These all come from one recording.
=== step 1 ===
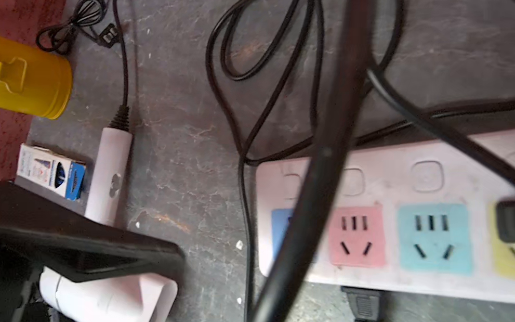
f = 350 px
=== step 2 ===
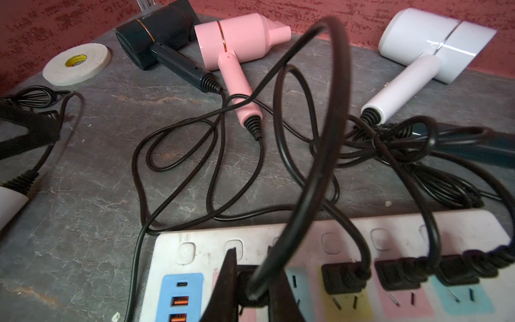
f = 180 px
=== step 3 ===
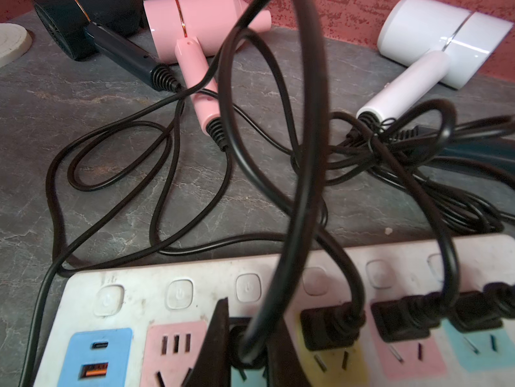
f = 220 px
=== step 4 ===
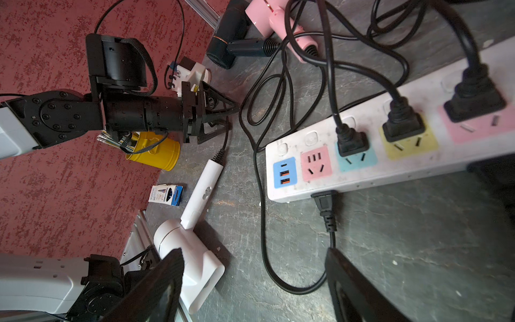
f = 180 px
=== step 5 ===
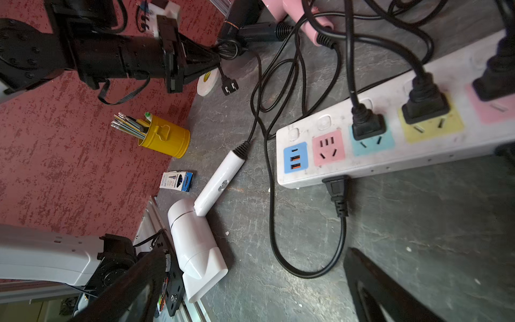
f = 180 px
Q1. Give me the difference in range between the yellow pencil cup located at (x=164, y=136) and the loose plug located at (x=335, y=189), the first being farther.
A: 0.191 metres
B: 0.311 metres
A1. B

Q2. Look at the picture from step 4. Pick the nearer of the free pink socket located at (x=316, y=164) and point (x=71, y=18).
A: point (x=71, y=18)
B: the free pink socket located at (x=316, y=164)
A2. B

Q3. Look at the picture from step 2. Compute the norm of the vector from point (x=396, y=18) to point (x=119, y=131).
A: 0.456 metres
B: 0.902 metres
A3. A

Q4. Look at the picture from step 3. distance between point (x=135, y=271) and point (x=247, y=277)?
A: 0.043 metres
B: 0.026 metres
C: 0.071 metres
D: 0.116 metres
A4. C

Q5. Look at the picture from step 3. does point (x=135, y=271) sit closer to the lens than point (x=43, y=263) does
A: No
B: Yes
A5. B

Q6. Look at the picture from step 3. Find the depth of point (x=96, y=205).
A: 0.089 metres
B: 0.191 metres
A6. B

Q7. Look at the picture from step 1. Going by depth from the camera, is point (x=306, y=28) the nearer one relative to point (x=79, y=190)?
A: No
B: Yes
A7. B

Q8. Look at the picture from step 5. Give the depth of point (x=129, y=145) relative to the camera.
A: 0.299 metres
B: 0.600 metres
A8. B

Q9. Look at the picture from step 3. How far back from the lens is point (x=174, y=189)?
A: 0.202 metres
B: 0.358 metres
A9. A

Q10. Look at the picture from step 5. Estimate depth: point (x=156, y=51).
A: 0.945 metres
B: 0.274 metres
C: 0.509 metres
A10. B

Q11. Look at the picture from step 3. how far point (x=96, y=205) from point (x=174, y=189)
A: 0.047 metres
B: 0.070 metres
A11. B

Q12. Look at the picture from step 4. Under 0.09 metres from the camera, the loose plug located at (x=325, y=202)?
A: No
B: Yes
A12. A

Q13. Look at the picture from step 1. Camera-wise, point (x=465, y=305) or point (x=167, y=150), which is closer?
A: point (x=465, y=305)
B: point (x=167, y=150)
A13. A

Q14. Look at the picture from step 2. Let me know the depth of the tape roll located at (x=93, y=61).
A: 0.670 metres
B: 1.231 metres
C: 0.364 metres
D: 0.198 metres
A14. C

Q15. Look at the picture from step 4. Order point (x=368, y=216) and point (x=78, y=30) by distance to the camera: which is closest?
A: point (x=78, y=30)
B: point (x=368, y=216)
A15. B

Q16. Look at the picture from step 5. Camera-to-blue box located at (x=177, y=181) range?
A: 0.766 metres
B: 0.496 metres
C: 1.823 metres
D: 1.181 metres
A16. B

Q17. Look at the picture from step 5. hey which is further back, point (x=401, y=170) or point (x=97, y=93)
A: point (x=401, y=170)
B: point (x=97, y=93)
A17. B

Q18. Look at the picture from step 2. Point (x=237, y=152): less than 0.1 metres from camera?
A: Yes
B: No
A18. B

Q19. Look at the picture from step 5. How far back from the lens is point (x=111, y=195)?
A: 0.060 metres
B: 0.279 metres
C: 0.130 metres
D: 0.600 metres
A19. D

